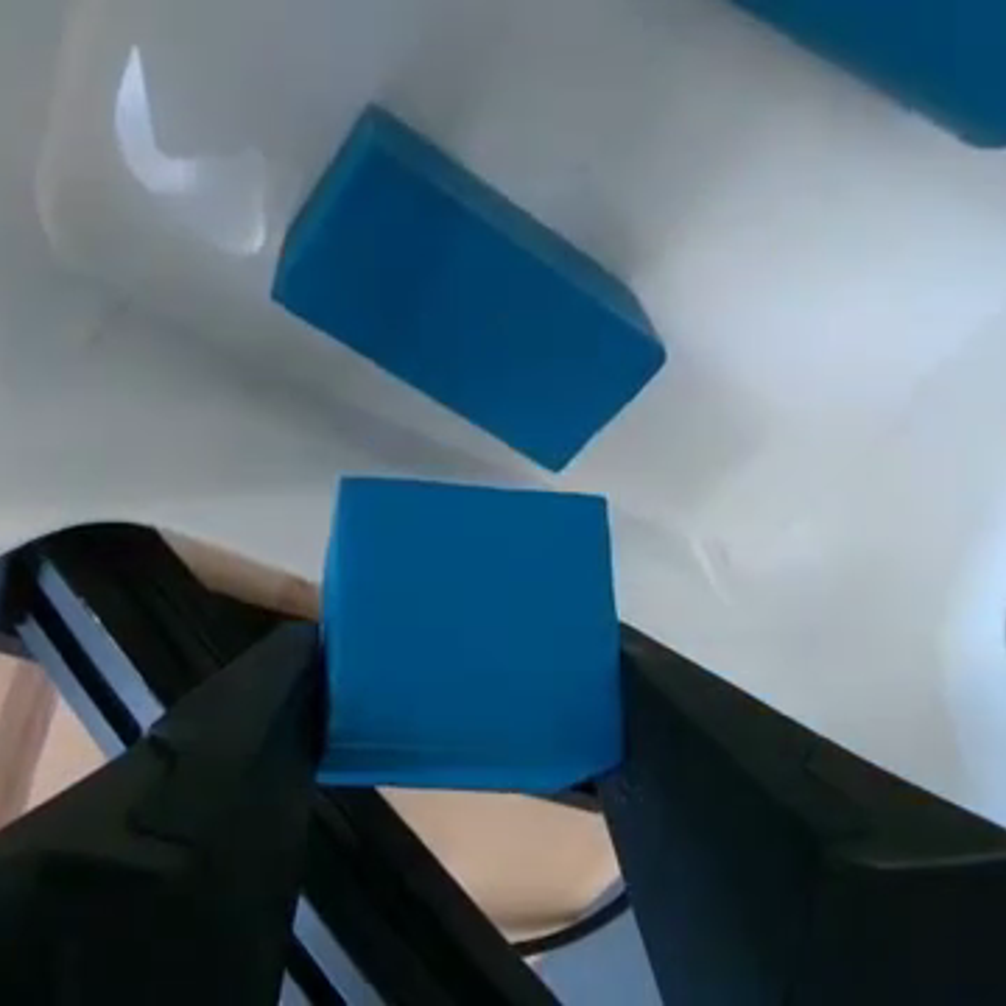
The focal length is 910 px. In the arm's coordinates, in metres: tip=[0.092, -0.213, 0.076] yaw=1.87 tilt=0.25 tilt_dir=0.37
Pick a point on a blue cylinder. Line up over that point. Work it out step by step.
Blue cylinder: pixel (948, 51)
Where the gripper would land: (464, 669)
Gap right in the image ≈ 0.071 m
Gap up in the image ≈ 0.060 m
Image right, in the arm's axes = (cos(yaw), sin(yaw)) = (cos(1.87), sin(1.87)) = (-0.295, 0.956)
Image up, in the arm's axes = (-sin(yaw), cos(yaw)) = (-0.956, -0.295)
Move = gap right × image right + gap up × image up = 0.071 × (-0.295, 0.956) + 0.060 × (-0.956, -0.295) = (-0.078, 0.050) m
Goal = tip + move = (0.092, -0.213) + (-0.078, 0.050) = (0.014, -0.163) m
Distance to move = √((-0.078)² + 0.050²) = 0.093 m
Lined up before moving (within 0.02 m)? 0.093 ≥ 0.02, so no
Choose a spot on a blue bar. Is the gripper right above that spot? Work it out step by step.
Blue bar: pixel (465, 286)
Where the gripper would land: (464, 669)
Gap right in the image ≈ 0.005 m
Gap up in the image ≈ 0.024 m
Image right, in the arm's axes = (cos(yaw), sin(yaw)) = (cos(1.87), sin(1.87)) = (-0.295, 0.956)
Image up, in the arm's axes = (-sin(yaw), cos(yaw)) = (-0.956, -0.295)
Move = gap right × image right + gap up × image up = 0.005 × (-0.295, 0.956) + 0.024 × (-0.956, -0.295) = (-0.024, -0.002) m
Goal = tip + move = (0.092, -0.213) + (-0.024, -0.002) = (0.068, -0.215) m
Distance to move = √((-0.024)² + (-0.002)²) = 0.024 m
Lined up (within 0.02 m)? 0.024 ≥ 0.02, so no
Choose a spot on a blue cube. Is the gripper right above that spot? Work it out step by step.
Blue cube: pixel (468, 630)
Where the gripper would land: (464, 669)
Gap right in the image ≈ -0.001 m
Gap up in the image ≈ 0.014 m
Image right, in the arm's axes = (cos(yaw), sin(yaw)) = (cos(1.87), sin(1.87)) = (-0.295, 0.956)
Image up, in the arm's axes = (-sin(yaw), cos(yaw)) = (-0.956, -0.295)
Move = gap right × image right + gap up × image up = -0.001 × (-0.295, 0.956) + 0.014 × (-0.956, -0.295) = (-0.013, -0.005) m
Goal = tip + move = (0.092, -0.213) + (-0.013, -0.005) = (0.079, -0.218) m
Distance to move = √((-0.013)² + (-0.005)²) = 0.014 m
Lined up (within 0.02 m)? 0.014 < 0.02, so yes
